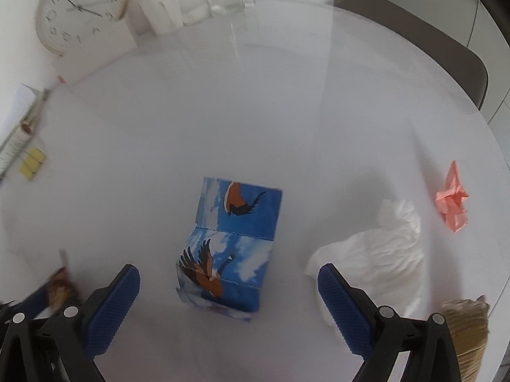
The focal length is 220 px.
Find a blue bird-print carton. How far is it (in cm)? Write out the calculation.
Location: (232, 248)
Opposite edges: (188, 239), (270, 257)
Size in the image = sqrt((270 - 188)^2 + (257 - 239)^2) = 84 px
Actual size: about 4.7 cm
Depth = focal length * actual size / size in the image = 220 * 4.7 / 84 = 12.3 cm
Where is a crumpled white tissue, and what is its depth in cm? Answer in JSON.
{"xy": [380, 251], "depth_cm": 11.5}
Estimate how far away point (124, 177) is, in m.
0.198
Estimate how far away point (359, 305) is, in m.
0.067
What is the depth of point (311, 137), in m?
0.179
